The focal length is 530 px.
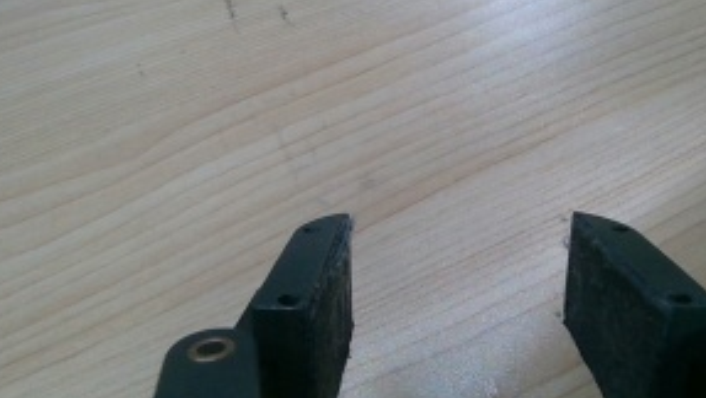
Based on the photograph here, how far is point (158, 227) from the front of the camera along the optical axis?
0.590ft

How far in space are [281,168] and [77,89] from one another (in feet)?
0.335

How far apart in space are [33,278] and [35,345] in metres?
0.024

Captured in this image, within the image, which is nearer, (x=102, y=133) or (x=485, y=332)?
(x=485, y=332)

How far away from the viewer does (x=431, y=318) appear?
14.5 cm

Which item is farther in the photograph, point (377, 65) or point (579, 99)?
point (377, 65)

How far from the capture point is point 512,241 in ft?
0.505

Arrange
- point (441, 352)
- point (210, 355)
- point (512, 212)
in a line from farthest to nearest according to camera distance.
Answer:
point (512, 212) → point (441, 352) → point (210, 355)

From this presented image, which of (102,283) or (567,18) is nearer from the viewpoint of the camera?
(102,283)

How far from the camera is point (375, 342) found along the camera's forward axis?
5.66 inches

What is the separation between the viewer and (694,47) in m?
0.185

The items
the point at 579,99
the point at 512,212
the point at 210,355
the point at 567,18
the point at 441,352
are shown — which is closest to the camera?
the point at 210,355

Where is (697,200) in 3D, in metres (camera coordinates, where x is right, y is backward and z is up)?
(0.104, -0.150, 0.000)

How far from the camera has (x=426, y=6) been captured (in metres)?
0.223

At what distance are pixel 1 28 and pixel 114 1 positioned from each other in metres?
0.052

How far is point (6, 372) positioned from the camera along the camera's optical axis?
159 mm

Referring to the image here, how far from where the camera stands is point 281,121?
19.8 centimetres

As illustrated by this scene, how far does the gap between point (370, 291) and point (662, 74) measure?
129mm

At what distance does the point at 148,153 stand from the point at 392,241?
0.321 feet

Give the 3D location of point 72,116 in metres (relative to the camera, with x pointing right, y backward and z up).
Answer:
(-0.108, -0.218, 0.032)

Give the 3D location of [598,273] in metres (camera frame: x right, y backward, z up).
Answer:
(0.041, -0.084, -0.012)

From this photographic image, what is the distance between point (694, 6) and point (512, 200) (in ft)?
0.387

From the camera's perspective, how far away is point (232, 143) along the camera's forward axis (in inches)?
7.70
